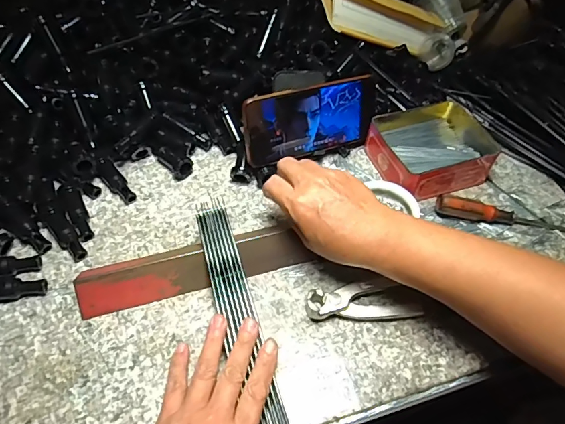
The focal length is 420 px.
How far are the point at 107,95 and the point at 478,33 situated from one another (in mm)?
571

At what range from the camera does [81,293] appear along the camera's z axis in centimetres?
37.4

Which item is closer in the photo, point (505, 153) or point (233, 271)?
point (233, 271)

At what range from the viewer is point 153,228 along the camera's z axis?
1.450 ft

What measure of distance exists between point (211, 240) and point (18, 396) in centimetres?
19.2

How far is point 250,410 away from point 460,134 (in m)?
0.405

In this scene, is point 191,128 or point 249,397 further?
point 191,128

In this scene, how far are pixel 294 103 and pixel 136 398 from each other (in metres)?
0.316

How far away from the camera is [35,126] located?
0.466 m

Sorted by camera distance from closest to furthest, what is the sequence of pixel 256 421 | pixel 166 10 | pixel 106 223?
pixel 256 421 < pixel 106 223 < pixel 166 10

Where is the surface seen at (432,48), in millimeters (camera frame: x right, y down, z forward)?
(237, -259, 654)

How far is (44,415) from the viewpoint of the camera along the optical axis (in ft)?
1.091

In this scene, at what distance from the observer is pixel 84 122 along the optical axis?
0.476m

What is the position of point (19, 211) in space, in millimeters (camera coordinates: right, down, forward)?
(-261, -2, 421)

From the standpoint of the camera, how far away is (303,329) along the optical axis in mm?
382

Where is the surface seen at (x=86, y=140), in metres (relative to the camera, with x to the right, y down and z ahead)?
(-0.225, -0.083, 0.480)

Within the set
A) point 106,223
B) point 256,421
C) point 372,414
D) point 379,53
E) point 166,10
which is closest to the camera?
point 256,421

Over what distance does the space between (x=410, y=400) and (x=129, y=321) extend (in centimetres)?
24.7

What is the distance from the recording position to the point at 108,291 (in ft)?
1.241

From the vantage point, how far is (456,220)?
1.518ft

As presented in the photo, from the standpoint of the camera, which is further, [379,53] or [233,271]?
[379,53]

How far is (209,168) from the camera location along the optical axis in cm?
49.8

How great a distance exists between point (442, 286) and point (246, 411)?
0.564ft
